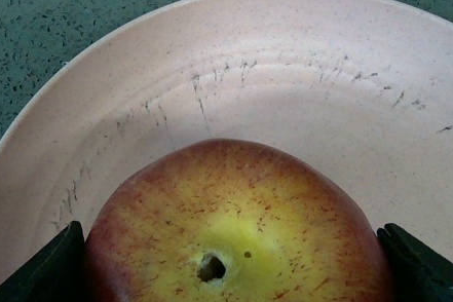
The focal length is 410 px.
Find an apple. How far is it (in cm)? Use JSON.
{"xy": [237, 275], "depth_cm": 7.8}
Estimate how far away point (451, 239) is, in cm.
15.0
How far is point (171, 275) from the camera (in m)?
0.08
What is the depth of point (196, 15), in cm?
16.3
